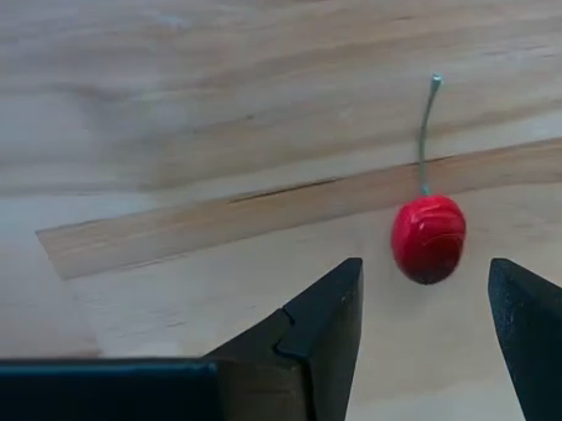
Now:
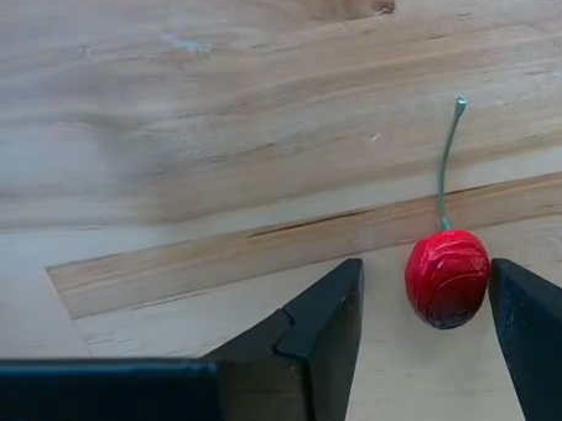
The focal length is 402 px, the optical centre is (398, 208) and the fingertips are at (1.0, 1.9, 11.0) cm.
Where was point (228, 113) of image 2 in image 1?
[211, 86]
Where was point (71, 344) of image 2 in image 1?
[64, 304]
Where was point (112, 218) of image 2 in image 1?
[101, 184]
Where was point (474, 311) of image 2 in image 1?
[453, 267]
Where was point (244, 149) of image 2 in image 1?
[226, 120]
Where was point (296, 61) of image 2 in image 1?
[274, 38]
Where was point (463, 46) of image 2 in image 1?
[429, 27]
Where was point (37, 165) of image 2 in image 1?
[29, 134]
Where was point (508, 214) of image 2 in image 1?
[473, 183]
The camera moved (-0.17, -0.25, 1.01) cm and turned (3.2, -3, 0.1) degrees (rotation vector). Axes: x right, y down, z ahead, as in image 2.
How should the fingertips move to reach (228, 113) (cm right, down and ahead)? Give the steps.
In image 1: (211, 86)
Lens distortion: small
Without the rotation = (211, 86) rotated by (-3.2, 3, -0.1) degrees = (238, 113)
Disparity in x = 238 - 228 = 10 px
Pixels from centre = 238 - 398 = -160 px
Depth = (focal length * move right - pixels from centre * move ahead) / disparity = (402 * (-0.17) - (-160) * 1.01) / 10 = (-68.34 - (-161.6)) / 10 = 93.26 / 10 = 9.3 cm
Right of the camera = (x - centre x) * depth / focal length = (228 - 398) * 9.3 / 402 = -3.9 cm
Down from the camera = (y - centre y) * depth / focal length = (113 - 208) * 9.3 / 402 = -2.2 cm
From the fingertips = (right, down, depth) - fingertips = (-3.9, -2.2, 9.3) - (1.0, 1.9, 11.0) = (-4.9, -4.1, -1.7) cm
Would the fingertips close on that exact spot? no
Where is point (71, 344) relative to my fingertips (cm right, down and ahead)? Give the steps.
In image 1: (64, 304)
Lens distortion: small
Without the rotation = (64, 304) rotated by (-3.2, 3, -0.1) degrees = (94, 324)
Disparity in x = 94 - 71 = 23 px
Pixels from centre = 94 - 398 = -304 px
Depth = (focal length * move right - pixels from centre * move ahead) / disparity = (402 * (-0.17) - (-304) * 1.01) / 23 = (-68.34 - (-307.04)) / 23 = 238.7 / 23 = 10.4 cm
Right of the camera ≈ -8.6 cm
Down from the camera ≈ 3.6 cm
From the fingertips = (right, down, depth) - fingertips = (-8.6, 3.6, 10.4) - (1.0, 1.9, 11.0) = (-9.6, 1.7, -0.6) cm
Would the fingertips close on that exact spot? no
